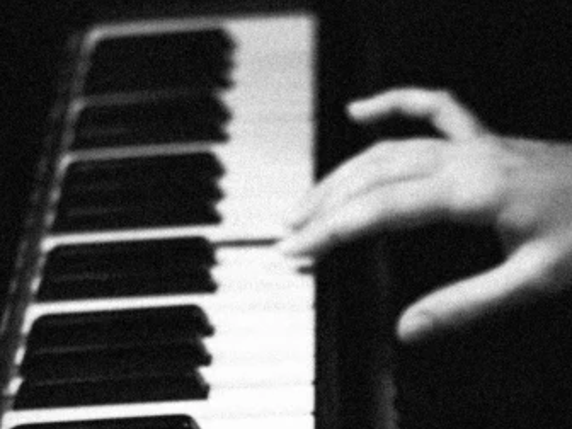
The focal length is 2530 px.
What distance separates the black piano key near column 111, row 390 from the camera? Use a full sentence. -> The image puts the black piano key near column 111, row 390 at a depth of 3.8 feet.
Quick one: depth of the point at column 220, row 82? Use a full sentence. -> The point at column 220, row 82 is at a depth of 4.6 feet.
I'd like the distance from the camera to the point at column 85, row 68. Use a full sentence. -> In camera coordinates, the point at column 85, row 68 has a depth of 4.7 feet.
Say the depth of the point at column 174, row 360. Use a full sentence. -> Along the camera's viewing axis, the point at column 174, row 360 is 3.9 feet out.
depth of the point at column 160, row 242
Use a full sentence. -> Measured from the camera, the point at column 160, row 242 is 4.1 feet away.
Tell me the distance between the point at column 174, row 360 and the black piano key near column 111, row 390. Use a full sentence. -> The vector from the point at column 174, row 360 to the black piano key near column 111, row 390 has a length of 0.1 feet.
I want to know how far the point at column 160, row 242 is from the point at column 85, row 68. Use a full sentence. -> distance from the point at column 160, row 242 to the point at column 85, row 68 is roughly 0.7 feet
